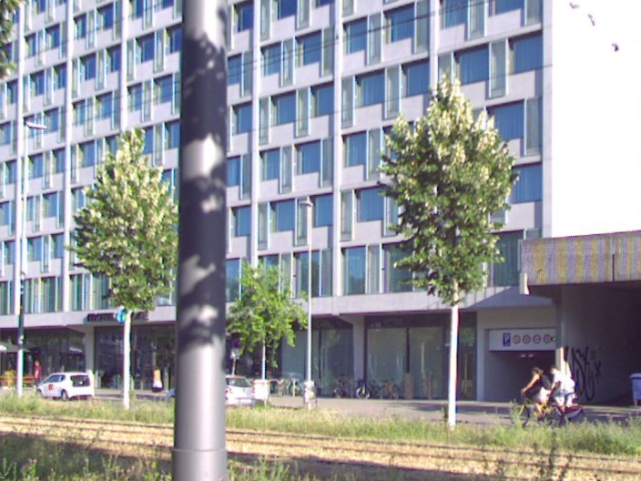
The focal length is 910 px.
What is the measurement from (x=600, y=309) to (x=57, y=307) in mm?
36244

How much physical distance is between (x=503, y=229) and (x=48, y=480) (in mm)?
11126

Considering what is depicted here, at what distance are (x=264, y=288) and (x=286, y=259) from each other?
8.98 metres

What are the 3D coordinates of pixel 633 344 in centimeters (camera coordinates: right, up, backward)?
(1554, -501, -4459)

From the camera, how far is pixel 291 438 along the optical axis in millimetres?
16470

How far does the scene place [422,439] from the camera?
16371mm

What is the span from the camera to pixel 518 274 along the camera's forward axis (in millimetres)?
36413

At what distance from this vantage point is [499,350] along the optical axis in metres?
42.4

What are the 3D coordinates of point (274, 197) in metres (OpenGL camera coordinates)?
(-2.43, 2.22, -49.31)

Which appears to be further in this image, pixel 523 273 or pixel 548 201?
pixel 548 201

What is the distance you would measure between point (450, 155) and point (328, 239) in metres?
29.3

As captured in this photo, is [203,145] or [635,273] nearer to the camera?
[203,145]

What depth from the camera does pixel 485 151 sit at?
17874 millimetres

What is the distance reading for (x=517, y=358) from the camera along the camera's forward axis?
41894 mm

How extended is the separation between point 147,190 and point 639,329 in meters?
30.1

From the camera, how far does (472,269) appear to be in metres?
18.1

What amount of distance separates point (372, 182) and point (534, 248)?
61.6 feet

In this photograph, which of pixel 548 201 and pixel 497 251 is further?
pixel 548 201

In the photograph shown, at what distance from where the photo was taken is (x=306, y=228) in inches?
1879

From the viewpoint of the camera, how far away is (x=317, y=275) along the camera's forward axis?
46.7m

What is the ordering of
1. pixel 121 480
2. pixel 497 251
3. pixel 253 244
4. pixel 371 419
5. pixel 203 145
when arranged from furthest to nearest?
pixel 253 244 > pixel 371 419 > pixel 497 251 > pixel 121 480 > pixel 203 145

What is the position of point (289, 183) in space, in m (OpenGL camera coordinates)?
(-1.58, 2.88, -48.61)

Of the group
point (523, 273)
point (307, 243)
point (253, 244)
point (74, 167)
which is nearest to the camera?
point (523, 273)
